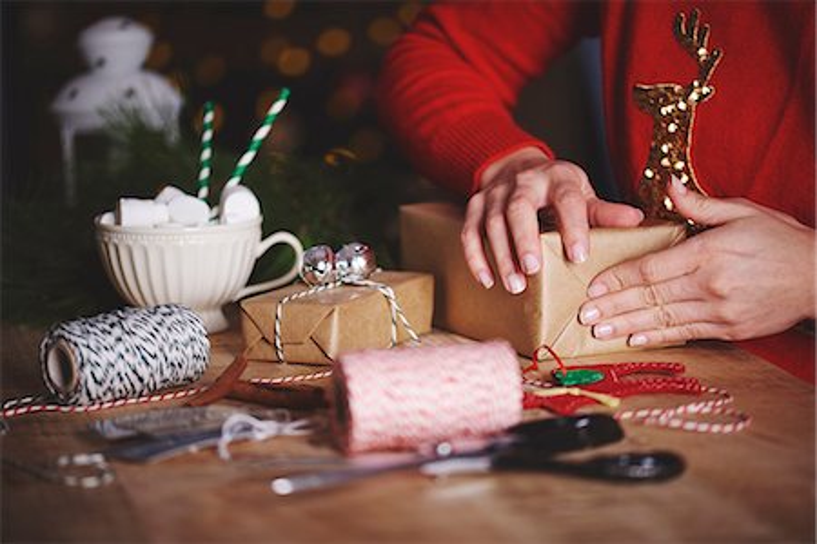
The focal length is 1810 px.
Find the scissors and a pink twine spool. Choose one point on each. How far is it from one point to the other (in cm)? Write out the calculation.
Scissors: pixel (514, 457), depth: about 92.2 cm
Pink twine spool: pixel (425, 396), depth: about 94.6 cm
Difference across the image: about 5.4 cm
Depth difference = 94.6 - 92.2 = 2.4 cm
Distance = sqrt(difference across the image^2 + depth difference^2) = sqrt(5.4^2 + 2.4^2) = 5.9 cm
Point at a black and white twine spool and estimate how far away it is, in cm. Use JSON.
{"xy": [124, 354], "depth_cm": 104.6}
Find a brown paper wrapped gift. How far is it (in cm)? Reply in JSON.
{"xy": [541, 291], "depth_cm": 111.8}
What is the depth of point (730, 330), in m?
1.136
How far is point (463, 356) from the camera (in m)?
0.965
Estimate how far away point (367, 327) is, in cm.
113.2
